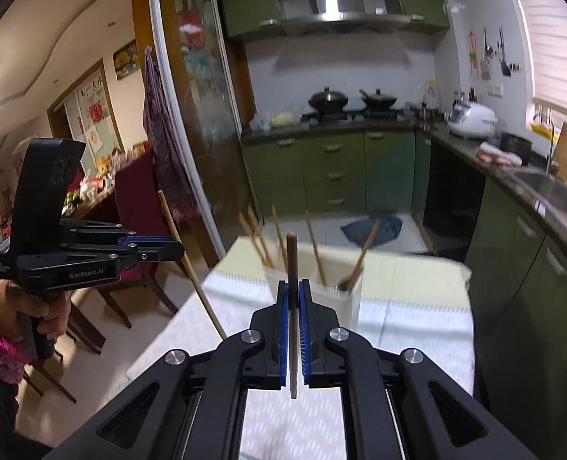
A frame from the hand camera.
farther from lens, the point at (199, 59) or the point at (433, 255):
point at (433, 255)
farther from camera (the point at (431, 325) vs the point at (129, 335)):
point at (129, 335)
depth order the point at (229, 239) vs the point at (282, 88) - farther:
point at (282, 88)
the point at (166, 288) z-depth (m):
1.6
